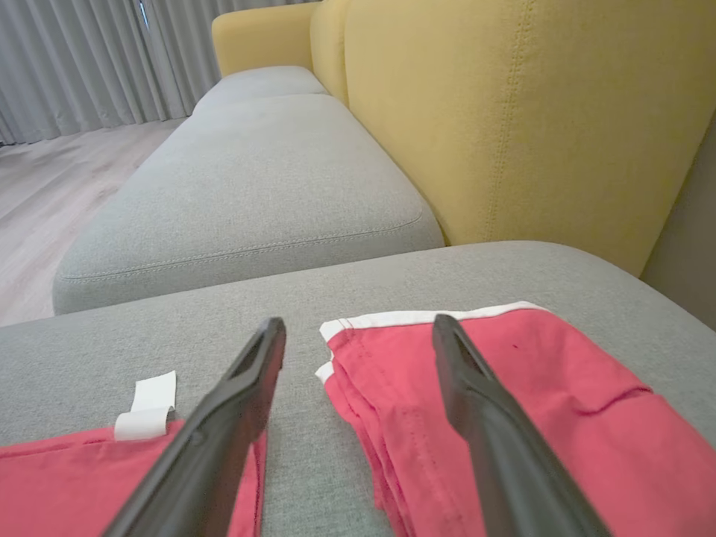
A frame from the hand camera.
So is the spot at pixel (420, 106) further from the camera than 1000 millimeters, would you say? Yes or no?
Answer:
no
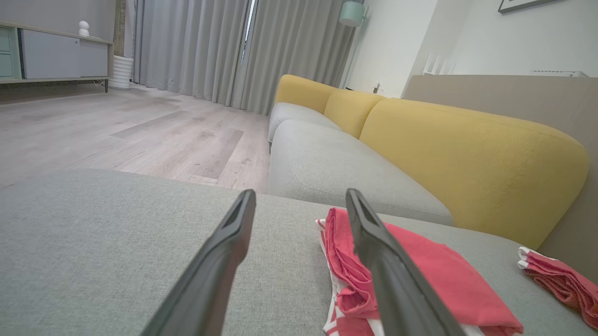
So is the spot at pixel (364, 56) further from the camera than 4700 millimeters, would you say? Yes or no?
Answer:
no
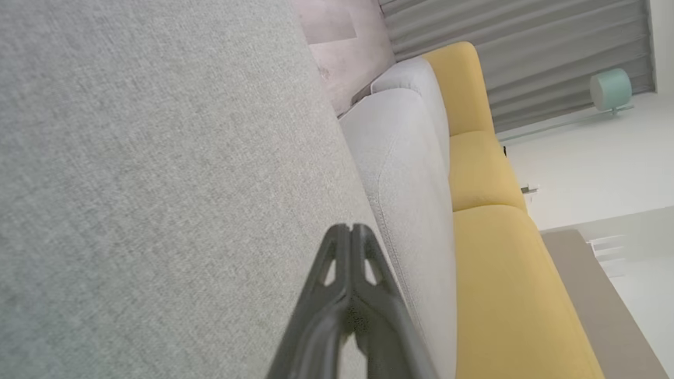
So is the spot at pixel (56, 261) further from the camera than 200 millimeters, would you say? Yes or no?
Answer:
no
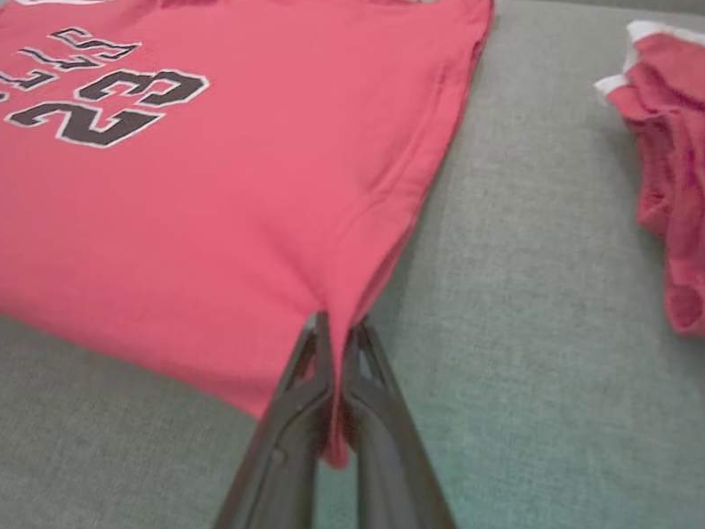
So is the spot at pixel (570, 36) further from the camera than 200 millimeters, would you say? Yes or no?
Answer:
yes
